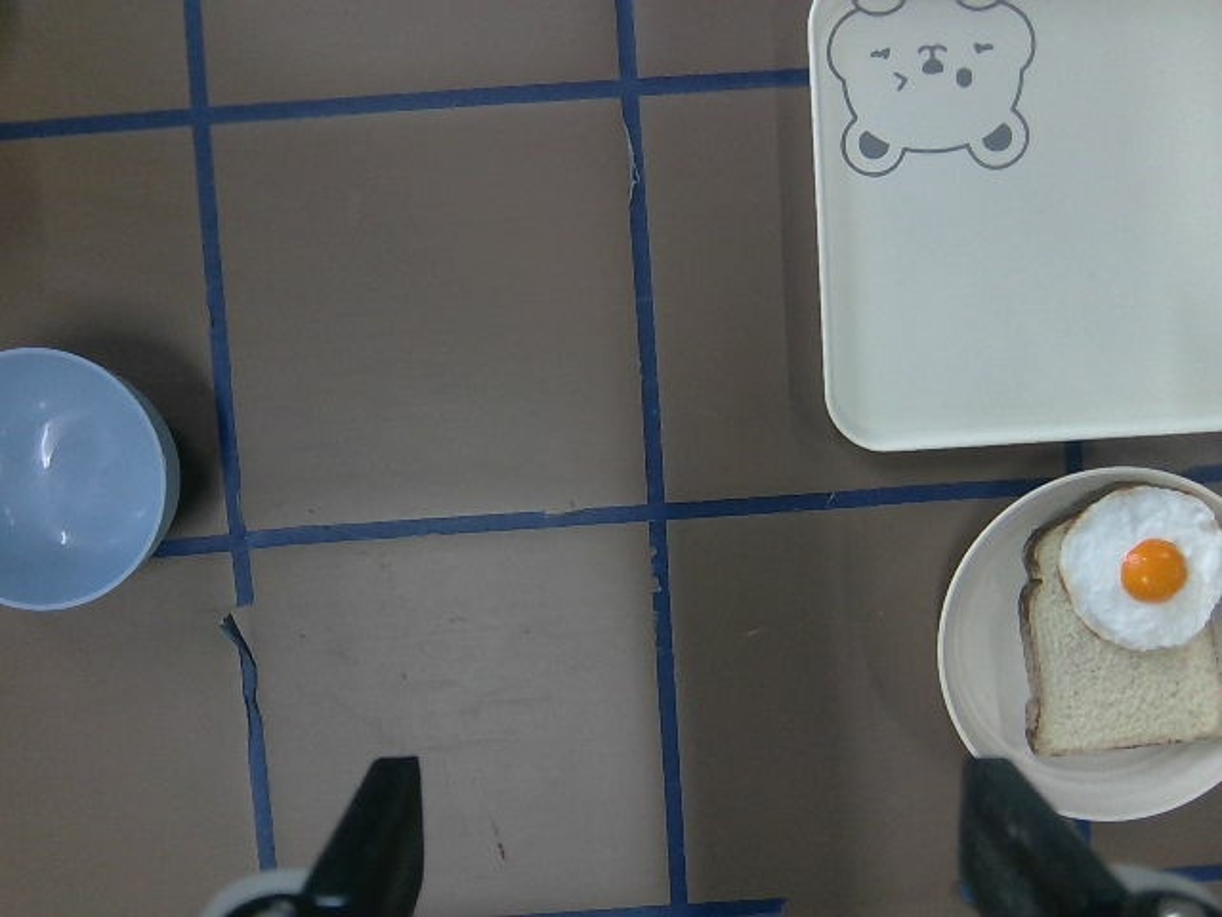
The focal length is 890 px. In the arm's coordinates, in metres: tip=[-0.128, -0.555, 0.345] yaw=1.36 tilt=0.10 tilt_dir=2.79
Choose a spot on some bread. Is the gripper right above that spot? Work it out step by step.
Bread: pixel (1104, 696)
Where the gripper would land: (635, 551)
Offset right in the image ~ 0.258 m
Offset up in the image ~ -0.085 m
Image right, in the arm's axes = (cos(yaw), sin(yaw)) = (cos(1.36), sin(1.36)) = (0.209, 0.978)
Image up, in the arm's axes = (-sin(yaw), cos(yaw)) = (-0.978, 0.209)
Move = offset right * image right + offset up * image up = 0.258 * (0.209, 0.978) + (-0.085) * (-0.978, 0.209) = (0.137, 0.235) m
Target = tip + move = (-0.128, -0.555) + (0.137, 0.235) = (0.009, -0.320) m
Length of the move = sqrt(0.137**2 + 0.235**2) = 0.272 m
Lined up (within 0.02 m)? 0.272 >= 0.02, so no
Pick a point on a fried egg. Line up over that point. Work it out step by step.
Fried egg: pixel (1142, 549)
Where the gripper would land: (635, 551)
Offset right in the image ~ 0.273 m
Offset up in the image ~ -0.002 m
Image right, in the arm's axes = (cos(yaw), sin(yaw)) = (cos(1.36), sin(1.36)) = (0.209, 0.978)
Image up, in the arm's axes = (-sin(yaw), cos(yaw)) = (-0.978, 0.209)
Move = offset right * image right + offset up * image up = 0.273 * (0.209, 0.978) + (-0.002) * (-0.978, 0.209) = (0.059, 0.267) m
Target = tip + move = (-0.128, -0.555) + (0.059, 0.267) = (-0.069, -0.288) m
Length of the move = sqrt(0.059**2 + 0.267**2) = 0.273 m
Lined up already (within 0.02 m)? 0.273 >= 0.02, so no
